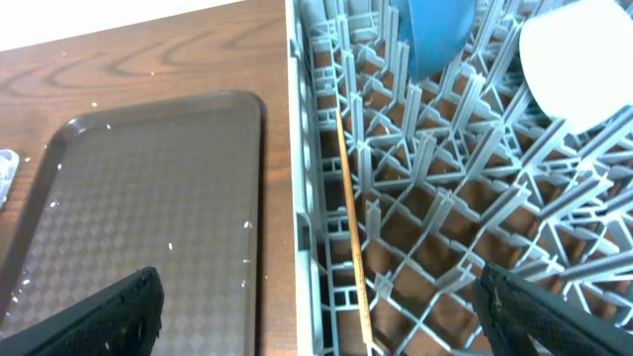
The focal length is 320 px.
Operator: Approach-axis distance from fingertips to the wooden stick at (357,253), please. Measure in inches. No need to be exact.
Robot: Roughly 6 inches ahead of the tips.
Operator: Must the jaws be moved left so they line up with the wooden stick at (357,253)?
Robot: No
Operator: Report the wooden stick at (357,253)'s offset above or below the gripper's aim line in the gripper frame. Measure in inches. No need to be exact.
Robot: Go 4 inches down.
